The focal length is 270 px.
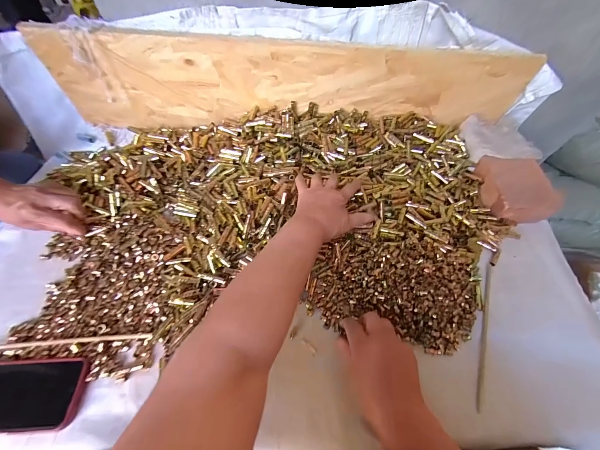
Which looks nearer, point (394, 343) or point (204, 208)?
point (394, 343)

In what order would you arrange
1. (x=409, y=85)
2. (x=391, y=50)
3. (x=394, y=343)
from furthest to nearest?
1. (x=409, y=85)
2. (x=391, y=50)
3. (x=394, y=343)

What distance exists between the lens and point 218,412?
0.21m

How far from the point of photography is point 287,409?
0.34m

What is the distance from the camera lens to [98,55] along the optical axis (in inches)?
17.83

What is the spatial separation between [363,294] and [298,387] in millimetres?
159

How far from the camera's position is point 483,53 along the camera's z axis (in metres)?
0.48

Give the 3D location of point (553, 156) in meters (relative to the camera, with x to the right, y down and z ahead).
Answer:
(0.670, -0.180, 0.724)

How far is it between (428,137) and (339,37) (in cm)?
25.7

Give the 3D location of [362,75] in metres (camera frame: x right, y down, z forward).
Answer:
(0.116, -0.277, 0.508)

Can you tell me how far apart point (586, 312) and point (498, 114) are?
394mm

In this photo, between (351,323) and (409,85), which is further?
(409,85)

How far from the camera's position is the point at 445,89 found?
1.752 ft

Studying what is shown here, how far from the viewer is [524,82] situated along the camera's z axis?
1.716 ft

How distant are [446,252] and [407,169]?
0.633ft

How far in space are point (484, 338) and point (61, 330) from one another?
1.980 feet

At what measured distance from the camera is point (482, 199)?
0.52m

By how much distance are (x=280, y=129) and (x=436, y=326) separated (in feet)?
1.43

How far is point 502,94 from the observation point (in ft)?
1.79

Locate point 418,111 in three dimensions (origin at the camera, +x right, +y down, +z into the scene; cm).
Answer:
(24.6, -23.5, 57.1)

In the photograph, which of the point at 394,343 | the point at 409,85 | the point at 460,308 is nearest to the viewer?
the point at 394,343

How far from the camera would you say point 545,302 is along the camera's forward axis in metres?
0.45

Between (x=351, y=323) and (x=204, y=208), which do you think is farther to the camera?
(x=204, y=208)
